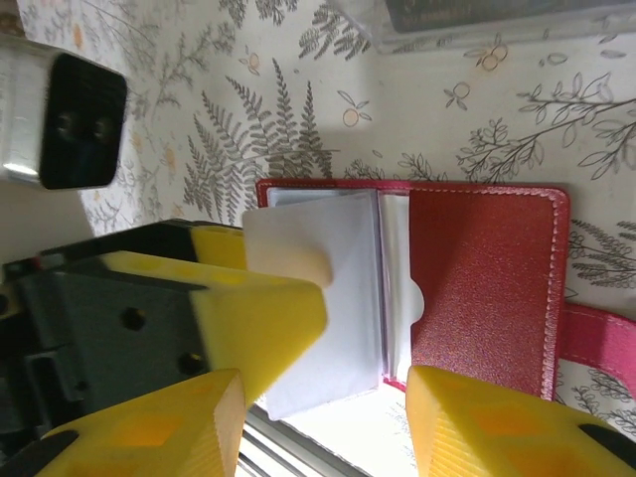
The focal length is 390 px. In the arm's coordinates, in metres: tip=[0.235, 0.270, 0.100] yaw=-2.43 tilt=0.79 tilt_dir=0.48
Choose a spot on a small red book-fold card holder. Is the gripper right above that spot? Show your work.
Small red book-fold card holder: at (487, 289)
Going straight down, the gripper lands at: (470, 288)
Gap right in the picture ≈ 0.006 m
Gap up in the picture ≈ 0.001 m
Picture right, in the arm's axes = (cos(yaw), sin(yaw)) = (cos(-2.43), sin(-2.43)) = (-0.757, -0.653)
Picture up, in the arm's axes = (-sin(yaw), cos(yaw)) = (0.653, -0.757)
Move = gap right × picture right + gap up × picture up = 0.006 × (-0.757, -0.653) + 0.001 × (0.653, -0.757) = (-0.004, -0.005) m
Goal = tip + move = (0.235, 0.270) + (-0.004, -0.005) = (0.231, 0.265) m
Length of the move = √((-0.004)² + (-0.005)²) = 0.006 m
Lined up (within 0.02 m)? 0.006 < 0.02, so yes
